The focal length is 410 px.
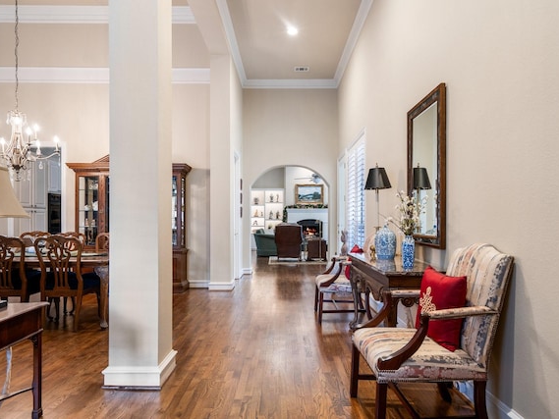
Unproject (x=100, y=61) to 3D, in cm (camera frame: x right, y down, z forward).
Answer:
(-306, -254, 716)

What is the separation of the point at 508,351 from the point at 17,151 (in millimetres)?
5677

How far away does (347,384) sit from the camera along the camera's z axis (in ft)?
9.51

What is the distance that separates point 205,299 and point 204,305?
416 millimetres

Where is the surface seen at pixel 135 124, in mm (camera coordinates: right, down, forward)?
(-1011, -599, 2930)

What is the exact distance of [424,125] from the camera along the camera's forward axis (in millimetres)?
3386

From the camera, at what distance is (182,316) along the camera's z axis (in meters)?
4.98

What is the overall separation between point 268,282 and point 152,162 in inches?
199

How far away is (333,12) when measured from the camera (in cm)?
583

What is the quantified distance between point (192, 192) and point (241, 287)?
71.7 inches

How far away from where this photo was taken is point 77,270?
4.31 m

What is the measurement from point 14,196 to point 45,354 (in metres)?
1.97

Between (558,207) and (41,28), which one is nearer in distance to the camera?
(558,207)

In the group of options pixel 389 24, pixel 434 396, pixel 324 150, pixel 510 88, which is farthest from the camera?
pixel 324 150

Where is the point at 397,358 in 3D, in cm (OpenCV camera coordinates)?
(58, 73, 202)

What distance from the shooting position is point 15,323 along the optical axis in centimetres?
218

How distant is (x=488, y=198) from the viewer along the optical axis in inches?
91.4

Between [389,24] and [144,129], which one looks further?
[389,24]

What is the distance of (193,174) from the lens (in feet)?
23.5

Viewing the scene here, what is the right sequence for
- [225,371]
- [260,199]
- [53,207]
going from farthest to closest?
1. [260,199]
2. [53,207]
3. [225,371]

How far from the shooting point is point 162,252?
3002mm

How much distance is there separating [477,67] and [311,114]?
6.32 metres

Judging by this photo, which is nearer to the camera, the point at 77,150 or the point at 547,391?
the point at 547,391
